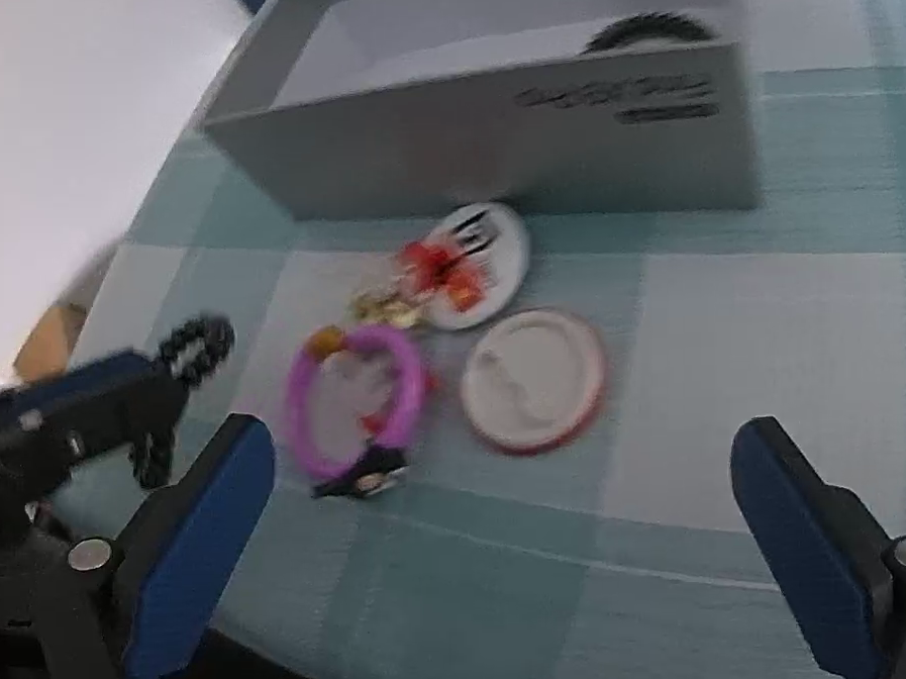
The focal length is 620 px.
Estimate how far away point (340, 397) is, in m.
0.194
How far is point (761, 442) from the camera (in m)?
0.097
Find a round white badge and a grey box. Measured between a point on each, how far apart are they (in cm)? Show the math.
Round white badge: at (536, 375), depth ≈ 16.9 cm
Grey box: at (429, 105), depth ≈ 16.4 cm
Gap across the image ≈ 7.9 cm
Depth gap = 16.9 - 16.4 = 0.5 cm
Total distance = sqrt(gap across the image^2 + depth gap^2) = sqrt(7.9^2 + 0.5^2) = 7.9 cm
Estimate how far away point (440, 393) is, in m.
0.181
